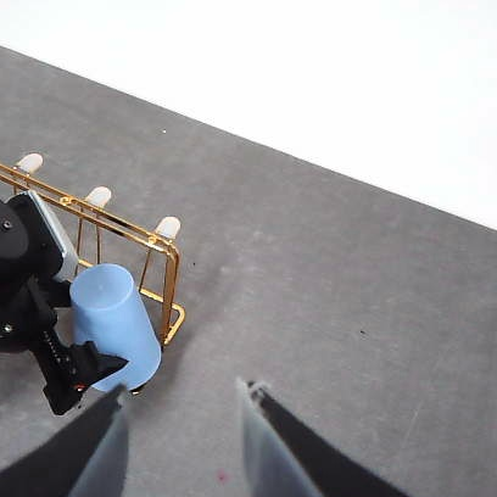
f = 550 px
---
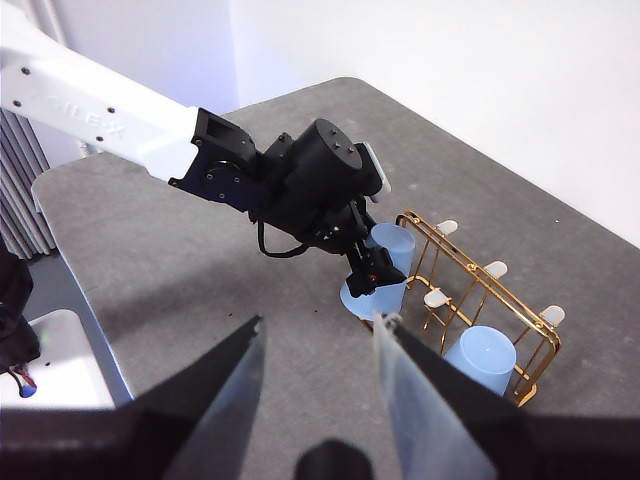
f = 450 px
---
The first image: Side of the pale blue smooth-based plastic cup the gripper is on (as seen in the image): right
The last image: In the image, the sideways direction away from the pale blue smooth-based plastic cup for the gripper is left.
